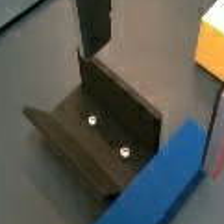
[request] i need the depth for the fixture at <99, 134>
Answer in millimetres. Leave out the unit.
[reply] 327
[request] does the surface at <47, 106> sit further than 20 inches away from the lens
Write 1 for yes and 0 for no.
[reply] 0
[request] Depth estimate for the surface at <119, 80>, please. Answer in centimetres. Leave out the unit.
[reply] 30.7
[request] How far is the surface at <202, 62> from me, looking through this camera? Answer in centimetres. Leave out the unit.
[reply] 37.3
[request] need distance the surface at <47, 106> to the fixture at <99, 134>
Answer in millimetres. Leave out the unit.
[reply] 76
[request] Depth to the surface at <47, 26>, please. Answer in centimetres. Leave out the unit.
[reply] 43.6
